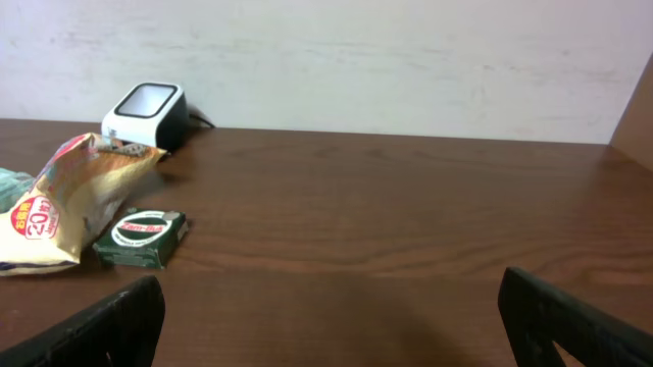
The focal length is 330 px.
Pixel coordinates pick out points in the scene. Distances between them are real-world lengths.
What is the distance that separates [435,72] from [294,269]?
424 mm

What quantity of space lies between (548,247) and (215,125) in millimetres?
544

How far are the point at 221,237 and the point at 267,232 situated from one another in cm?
4.9

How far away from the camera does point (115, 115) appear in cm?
47.6

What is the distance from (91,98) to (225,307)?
517mm

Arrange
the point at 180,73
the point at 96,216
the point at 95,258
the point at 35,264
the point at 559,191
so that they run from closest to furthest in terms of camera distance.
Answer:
the point at 35,264
the point at 95,258
the point at 96,216
the point at 559,191
the point at 180,73

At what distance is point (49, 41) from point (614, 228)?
86.8 cm

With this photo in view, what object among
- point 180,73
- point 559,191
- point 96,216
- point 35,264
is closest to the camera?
point 35,264

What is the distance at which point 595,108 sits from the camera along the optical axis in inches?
23.37

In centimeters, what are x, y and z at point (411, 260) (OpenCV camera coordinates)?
(9.1, 8.1, 34.2)

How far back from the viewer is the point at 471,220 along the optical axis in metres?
0.41

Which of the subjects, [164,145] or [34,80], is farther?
[34,80]

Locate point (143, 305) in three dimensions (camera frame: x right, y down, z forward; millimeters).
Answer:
(-46, 32, 84)

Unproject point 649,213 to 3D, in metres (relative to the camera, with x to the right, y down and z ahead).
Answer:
(0.433, 0.042, 0.436)

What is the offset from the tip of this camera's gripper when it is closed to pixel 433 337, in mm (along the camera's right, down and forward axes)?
(89, 92, 173)

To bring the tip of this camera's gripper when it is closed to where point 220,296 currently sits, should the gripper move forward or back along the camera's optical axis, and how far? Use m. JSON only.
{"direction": "forward", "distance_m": 0.199}

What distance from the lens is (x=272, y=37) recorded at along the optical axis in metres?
0.54

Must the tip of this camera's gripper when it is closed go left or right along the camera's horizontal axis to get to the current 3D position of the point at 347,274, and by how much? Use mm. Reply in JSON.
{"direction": "right", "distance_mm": 24}

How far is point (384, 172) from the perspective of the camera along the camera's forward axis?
496 mm

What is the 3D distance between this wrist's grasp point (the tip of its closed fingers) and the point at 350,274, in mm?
235

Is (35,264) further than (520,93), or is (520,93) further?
(520,93)

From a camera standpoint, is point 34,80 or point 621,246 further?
point 34,80

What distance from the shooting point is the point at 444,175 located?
498mm

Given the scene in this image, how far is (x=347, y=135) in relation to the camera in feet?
2.00

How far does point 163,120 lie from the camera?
1.572ft

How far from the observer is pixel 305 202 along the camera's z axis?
42.2 centimetres

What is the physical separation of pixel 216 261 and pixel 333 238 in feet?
0.41
